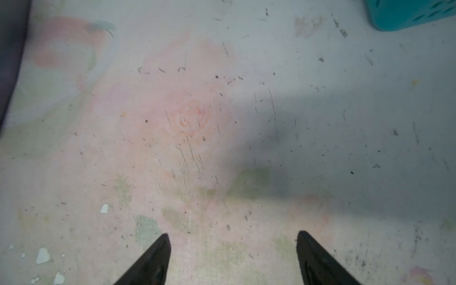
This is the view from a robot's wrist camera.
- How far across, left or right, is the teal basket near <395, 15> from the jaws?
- 5.3 inches right
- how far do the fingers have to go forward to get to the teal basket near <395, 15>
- ~4.0 inches
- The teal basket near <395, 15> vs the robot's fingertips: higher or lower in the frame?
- higher
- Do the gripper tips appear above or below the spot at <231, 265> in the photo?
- above
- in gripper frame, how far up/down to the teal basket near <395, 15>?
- 4.7 inches up
